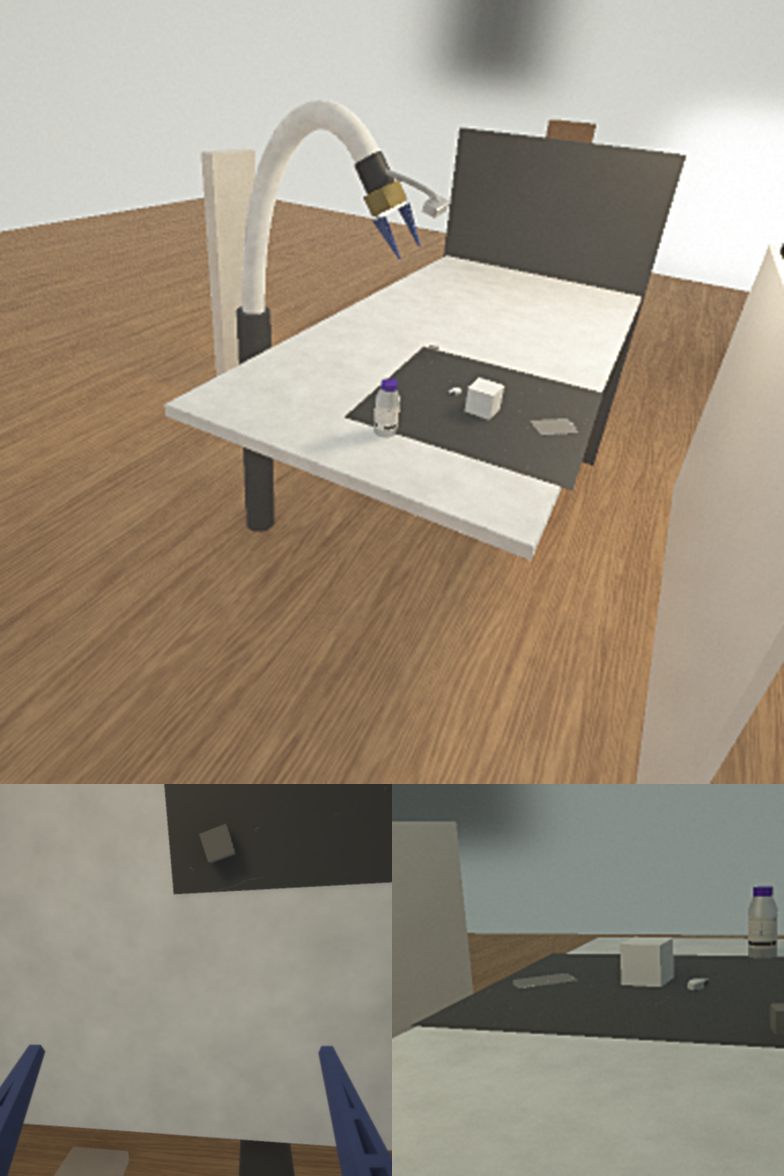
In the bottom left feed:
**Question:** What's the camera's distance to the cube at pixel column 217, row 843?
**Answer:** I'd say 29.8 centimeters.

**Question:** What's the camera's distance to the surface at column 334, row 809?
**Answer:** I'd say 29.7 centimeters.

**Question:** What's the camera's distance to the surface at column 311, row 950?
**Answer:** I'd say 33.8 centimeters.

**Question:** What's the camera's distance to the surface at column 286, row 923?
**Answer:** I'd say 33.4 centimeters.

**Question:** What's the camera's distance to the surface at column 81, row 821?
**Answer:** I'd say 33.6 centimeters.

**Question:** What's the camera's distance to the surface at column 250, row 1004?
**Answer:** I'd say 36.5 centimeters.

